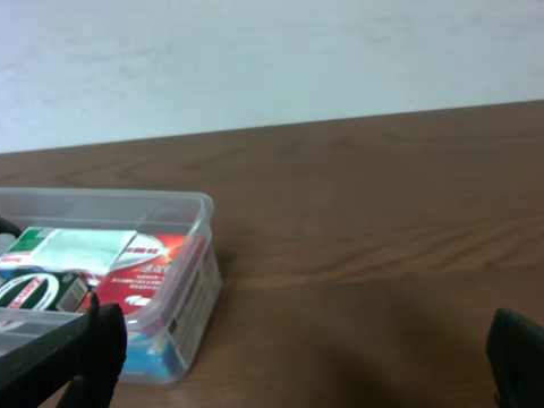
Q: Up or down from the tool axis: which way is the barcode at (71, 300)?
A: down
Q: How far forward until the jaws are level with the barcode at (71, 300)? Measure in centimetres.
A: 17
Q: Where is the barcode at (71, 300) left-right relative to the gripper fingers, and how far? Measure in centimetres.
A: left: 19
